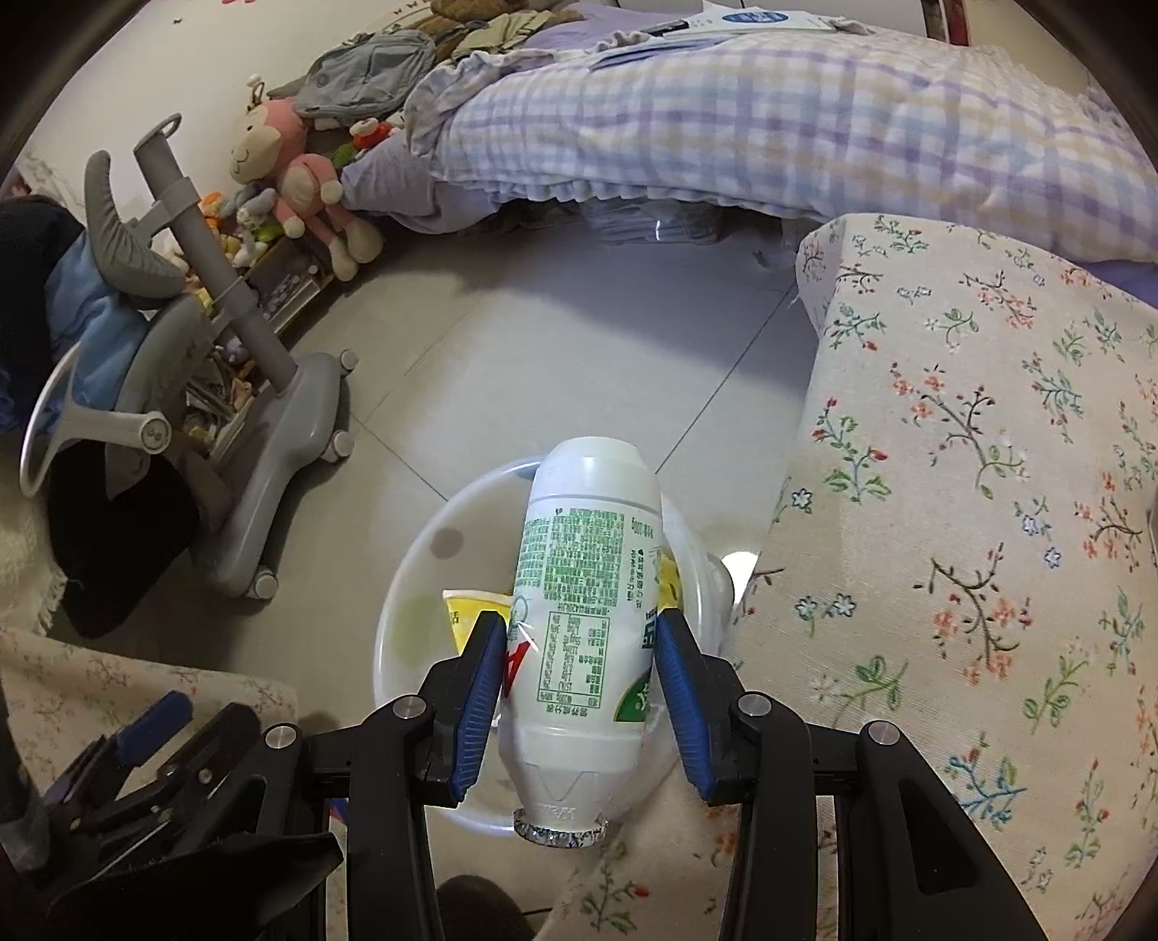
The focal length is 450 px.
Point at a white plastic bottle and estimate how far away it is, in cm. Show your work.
Location: (580, 635)
Edges: (508, 635), (652, 649)
Size in the image = √((652 − 508)² + (649 − 635)²) = 145 px
Real size ≈ 3.7 cm
Depth = focal length × real size ÷ size in the image = 450 × 3.7 ÷ 145 = 11.5 cm
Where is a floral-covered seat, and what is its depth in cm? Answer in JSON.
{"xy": [954, 576], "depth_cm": 12.4}
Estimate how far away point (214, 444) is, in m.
1.069
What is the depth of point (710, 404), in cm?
57.5
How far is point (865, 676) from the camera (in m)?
0.126
